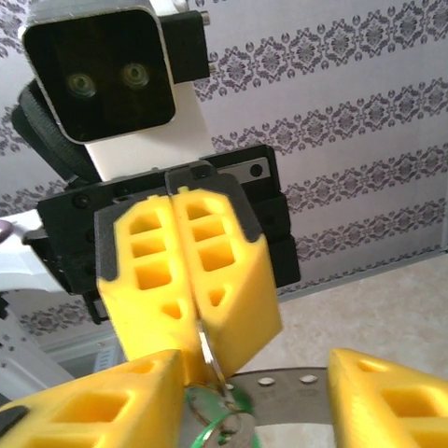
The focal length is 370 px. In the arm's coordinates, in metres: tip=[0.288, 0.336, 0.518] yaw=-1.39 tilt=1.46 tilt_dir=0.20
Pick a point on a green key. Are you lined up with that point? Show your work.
Green key: pixel (210, 425)
Going straight down, the gripper lands at: (265, 392)
Gap right in the image ≈ -0.014 m
Gap up in the image ≈ -0.009 m
Image right, in the arm's axes = (cos(yaw), sin(yaw)) = (cos(-1.39), sin(-1.39)) = (0.180, -0.984)
Image up, in the arm's axes = (-sin(yaw), cos(yaw)) = (0.984, 0.180)
Move = gap right × image right + gap up × image up = -0.014 × (0.180, -0.984) + (-0.009) × (0.984, 0.180) = (-0.011, 0.012) m
Target = tip + move = (0.288, 0.336) + (-0.011, 0.012) = (0.277, 0.348) m
Length of the move = √((-0.011)² + 0.012²) = 0.016 m
Lined up (within 0.02 m)? 0.016 < 0.02, so yes
